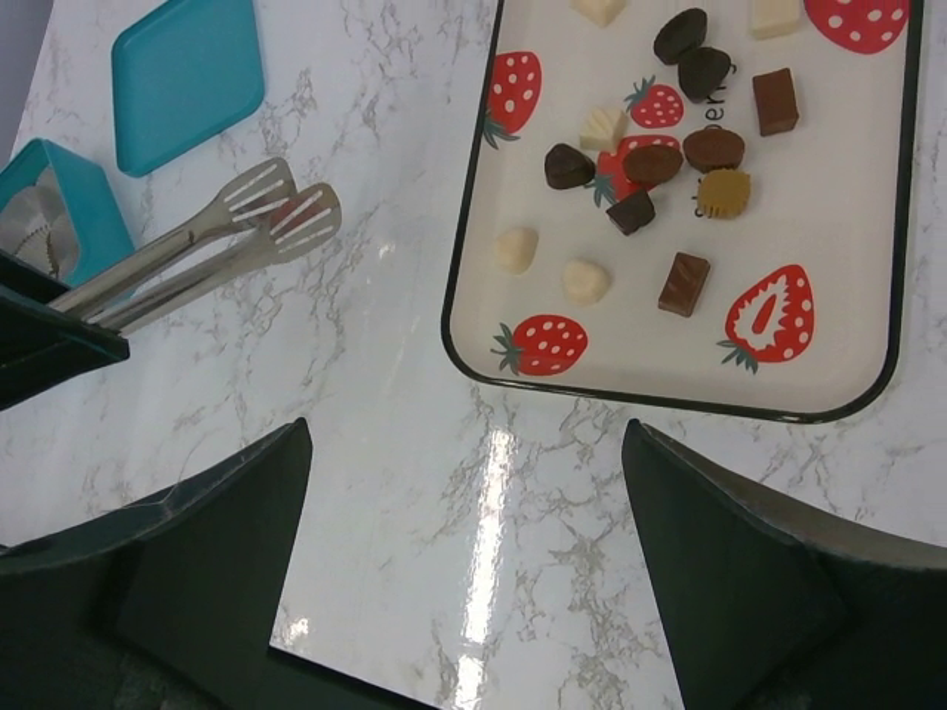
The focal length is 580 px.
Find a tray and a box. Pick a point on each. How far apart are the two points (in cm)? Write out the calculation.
Tray: pixel (829, 193), depth ≈ 33.6 cm
Box: pixel (45, 207), depth ≈ 59.0 cm
Difference across the image ≈ 65.2 cm
Depth difference = 59.0 − 33.6 = 25.4 cm
Distance = √(difference across the image² + depth difference²) = √(65.2² + 25.4²) = 70.0 cm
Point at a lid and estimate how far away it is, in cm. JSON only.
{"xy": [188, 67], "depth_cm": 58.7}
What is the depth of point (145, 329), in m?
0.540
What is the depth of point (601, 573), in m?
0.348
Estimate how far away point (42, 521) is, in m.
0.548
